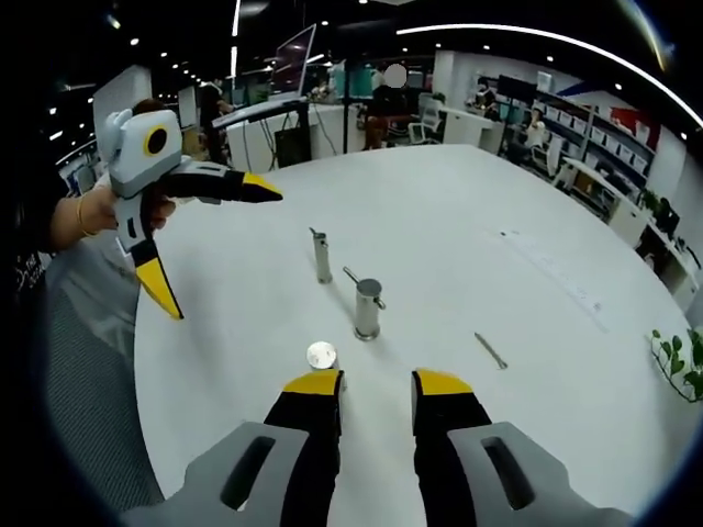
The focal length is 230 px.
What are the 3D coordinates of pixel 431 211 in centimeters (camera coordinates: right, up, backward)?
(11.6, 10.0, -39.5)

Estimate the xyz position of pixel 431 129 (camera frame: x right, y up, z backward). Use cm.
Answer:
(103.5, 221.0, -312.9)

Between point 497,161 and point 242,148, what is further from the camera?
point 242,148

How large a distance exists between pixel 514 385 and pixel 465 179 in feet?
1.665

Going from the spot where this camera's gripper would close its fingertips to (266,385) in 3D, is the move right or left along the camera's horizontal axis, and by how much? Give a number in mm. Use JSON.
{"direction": "left", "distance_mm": 93}

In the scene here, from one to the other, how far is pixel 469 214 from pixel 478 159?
47.4cm

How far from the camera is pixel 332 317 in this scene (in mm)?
233

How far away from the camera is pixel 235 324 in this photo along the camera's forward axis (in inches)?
8.55

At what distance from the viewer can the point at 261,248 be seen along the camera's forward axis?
1.008ft

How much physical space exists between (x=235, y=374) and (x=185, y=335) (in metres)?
0.089

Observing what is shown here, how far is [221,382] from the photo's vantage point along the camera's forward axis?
0.169 m

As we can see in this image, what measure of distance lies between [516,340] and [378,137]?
232.6 cm

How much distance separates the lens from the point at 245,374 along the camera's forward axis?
179 millimetres

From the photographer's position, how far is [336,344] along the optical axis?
0.211m

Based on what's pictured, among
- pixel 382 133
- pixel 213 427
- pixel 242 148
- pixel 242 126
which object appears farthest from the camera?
pixel 382 133

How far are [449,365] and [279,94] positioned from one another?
0.852 metres

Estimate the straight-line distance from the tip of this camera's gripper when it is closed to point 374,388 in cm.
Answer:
7.0

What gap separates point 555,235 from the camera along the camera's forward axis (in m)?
0.377

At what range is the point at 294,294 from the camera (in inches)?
9.91

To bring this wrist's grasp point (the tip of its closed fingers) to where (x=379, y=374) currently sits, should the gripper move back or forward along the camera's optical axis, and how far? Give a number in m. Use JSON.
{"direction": "forward", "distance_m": 0.065}

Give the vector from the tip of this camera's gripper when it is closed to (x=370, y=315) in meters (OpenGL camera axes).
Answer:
(0.000, 0.022, -0.065)

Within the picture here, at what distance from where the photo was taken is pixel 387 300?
0.251 m

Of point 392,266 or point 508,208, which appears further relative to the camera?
point 508,208

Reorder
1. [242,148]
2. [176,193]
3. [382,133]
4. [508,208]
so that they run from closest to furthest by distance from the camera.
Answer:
1. [176,193]
2. [508,208]
3. [242,148]
4. [382,133]

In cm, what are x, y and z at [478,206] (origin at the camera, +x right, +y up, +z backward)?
(22.8, 12.4, -42.4)

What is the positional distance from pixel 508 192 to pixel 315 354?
0.601 m
